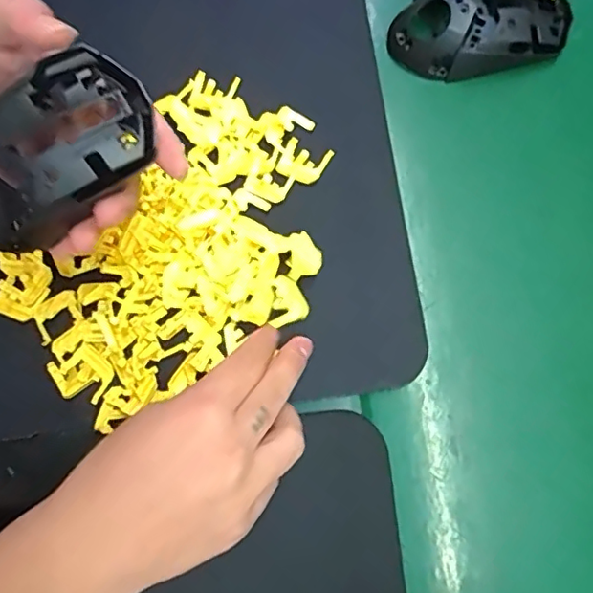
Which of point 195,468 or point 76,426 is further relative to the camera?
point 76,426

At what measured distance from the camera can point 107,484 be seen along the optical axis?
0.833 ft

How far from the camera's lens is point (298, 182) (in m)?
0.360

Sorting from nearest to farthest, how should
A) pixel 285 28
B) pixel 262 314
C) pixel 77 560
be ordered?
pixel 77 560, pixel 262 314, pixel 285 28

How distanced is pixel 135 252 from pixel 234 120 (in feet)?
0.350

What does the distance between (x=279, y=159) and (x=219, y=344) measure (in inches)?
4.89

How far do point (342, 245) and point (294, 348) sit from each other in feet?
0.237

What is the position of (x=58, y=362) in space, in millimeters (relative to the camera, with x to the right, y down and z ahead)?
(-146, 41, 347)

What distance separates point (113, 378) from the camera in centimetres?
34.3

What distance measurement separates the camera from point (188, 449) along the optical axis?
0.253 metres

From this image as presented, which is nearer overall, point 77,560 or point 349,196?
point 77,560

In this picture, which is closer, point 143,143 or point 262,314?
point 143,143

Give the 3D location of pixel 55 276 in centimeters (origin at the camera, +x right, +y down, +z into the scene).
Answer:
(-15.3, -1.2, 35.8)

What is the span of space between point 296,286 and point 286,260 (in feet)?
0.056

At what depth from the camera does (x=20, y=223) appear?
0.861 feet

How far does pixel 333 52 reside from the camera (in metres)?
0.397

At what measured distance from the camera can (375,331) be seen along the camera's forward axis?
1.124 ft

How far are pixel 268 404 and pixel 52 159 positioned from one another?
15.3 cm

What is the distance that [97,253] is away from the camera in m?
0.349

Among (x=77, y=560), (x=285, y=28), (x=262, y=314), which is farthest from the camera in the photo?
(x=285, y=28)

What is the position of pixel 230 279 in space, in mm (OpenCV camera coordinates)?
(-39, -10, 338)

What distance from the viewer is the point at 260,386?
289 mm

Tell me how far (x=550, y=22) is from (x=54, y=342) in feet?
1.237
